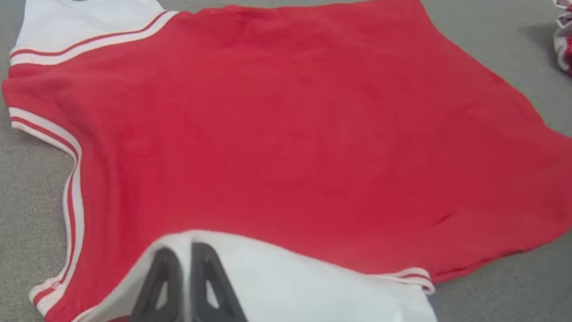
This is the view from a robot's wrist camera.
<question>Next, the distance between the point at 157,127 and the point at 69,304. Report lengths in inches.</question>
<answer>5.4in</answer>
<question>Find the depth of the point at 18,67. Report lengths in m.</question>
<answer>0.280m</answer>
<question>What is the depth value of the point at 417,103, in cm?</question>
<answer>37.3cm</answer>
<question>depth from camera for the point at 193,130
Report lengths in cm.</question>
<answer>29.2cm</answer>
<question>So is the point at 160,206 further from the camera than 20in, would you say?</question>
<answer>No</answer>
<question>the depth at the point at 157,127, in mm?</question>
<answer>282mm</answer>
